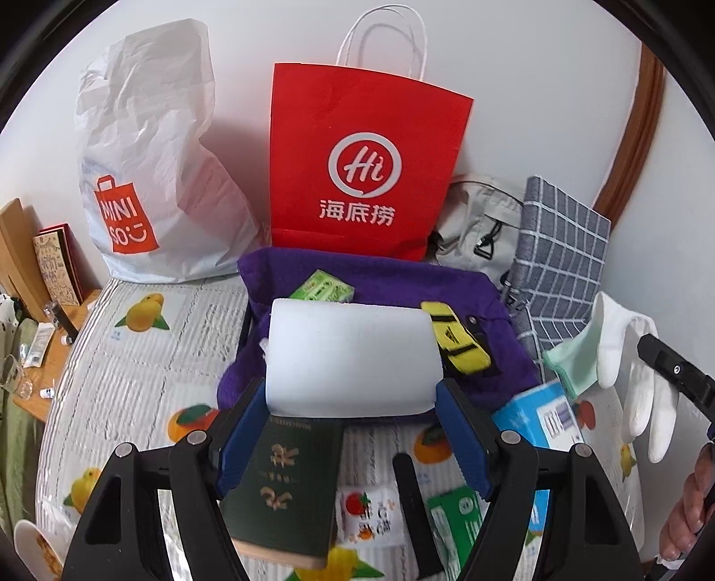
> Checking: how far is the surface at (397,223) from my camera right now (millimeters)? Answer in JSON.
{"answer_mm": 350}
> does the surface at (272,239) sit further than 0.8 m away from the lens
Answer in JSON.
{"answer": false}
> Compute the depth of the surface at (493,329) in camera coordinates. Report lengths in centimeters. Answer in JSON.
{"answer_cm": 35}
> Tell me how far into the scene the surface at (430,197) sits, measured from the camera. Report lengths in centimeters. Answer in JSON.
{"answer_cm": 33}
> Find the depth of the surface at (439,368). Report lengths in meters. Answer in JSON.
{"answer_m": 0.12}
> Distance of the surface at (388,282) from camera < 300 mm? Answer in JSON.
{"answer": false}
